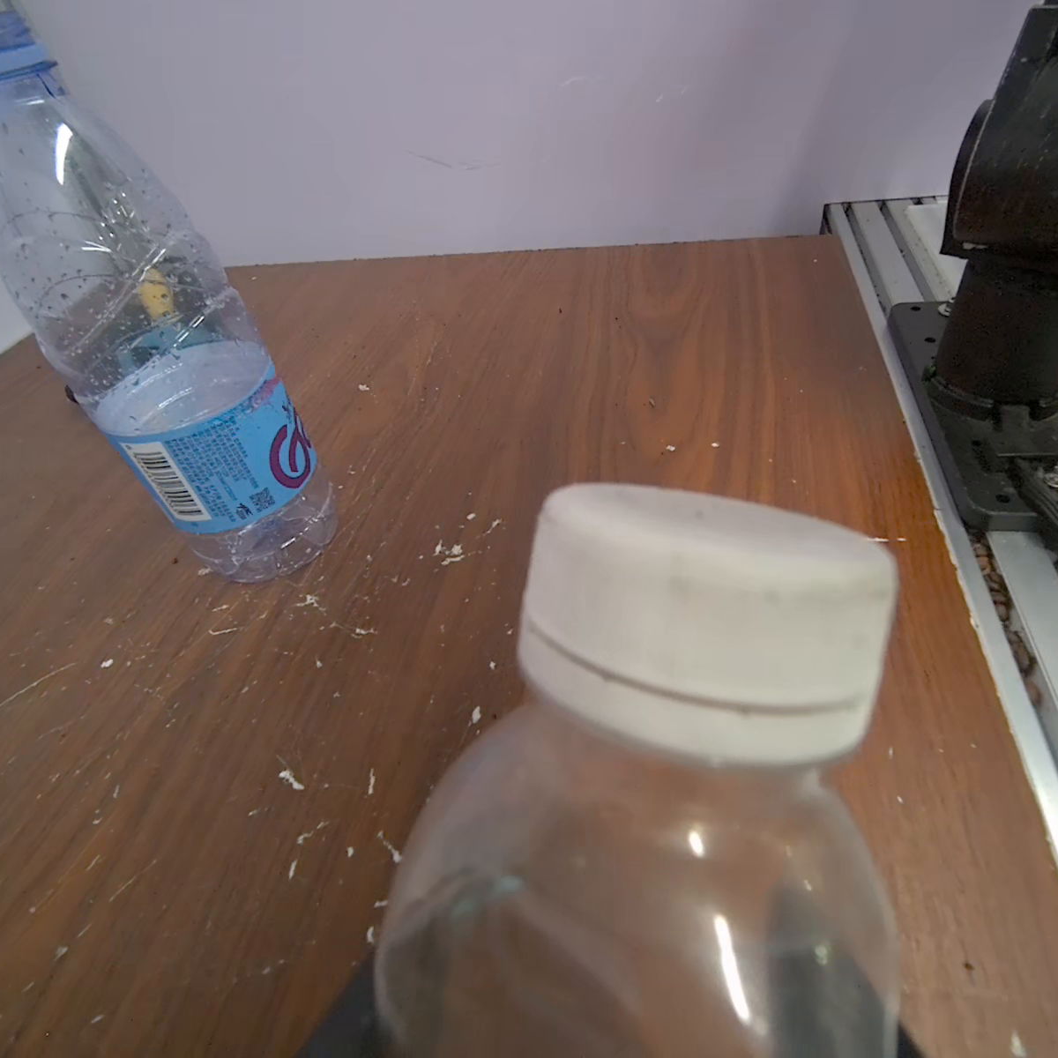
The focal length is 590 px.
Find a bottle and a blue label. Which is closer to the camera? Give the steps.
Bottle: pixel (136, 314), depth: about 20.7 cm
Blue label: pixel (224, 468), depth: about 24.6 cm
Depths: 20.7 < 24.6
Closer: bottle
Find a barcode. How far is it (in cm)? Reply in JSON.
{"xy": [153, 460], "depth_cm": 23.5}
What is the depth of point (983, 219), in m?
0.25
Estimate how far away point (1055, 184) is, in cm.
22.5
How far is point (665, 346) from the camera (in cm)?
41.3
